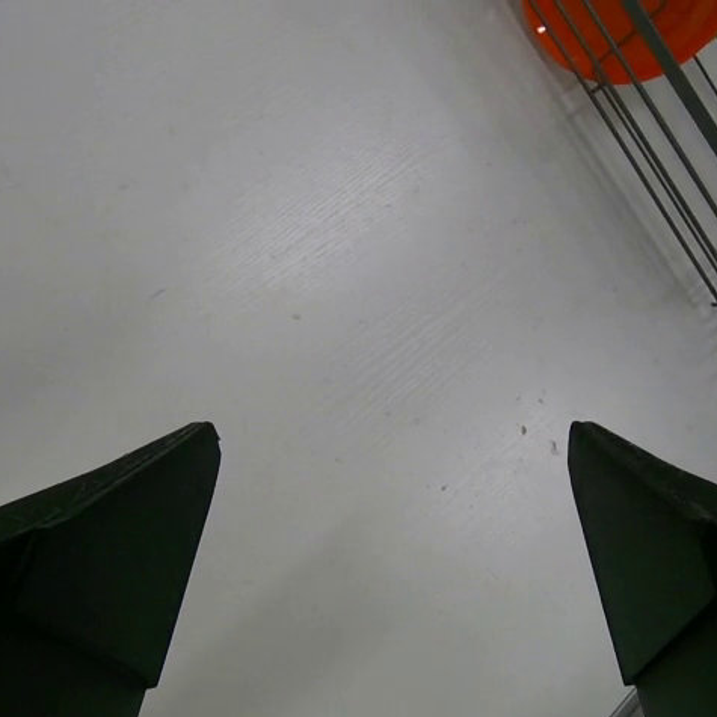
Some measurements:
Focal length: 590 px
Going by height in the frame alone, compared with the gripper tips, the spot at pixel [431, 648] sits lower.
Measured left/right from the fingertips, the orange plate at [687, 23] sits 17.4 centimeters to the right.
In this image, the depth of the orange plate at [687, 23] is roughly 35.4 centimeters.
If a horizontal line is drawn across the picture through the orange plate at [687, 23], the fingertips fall below it.
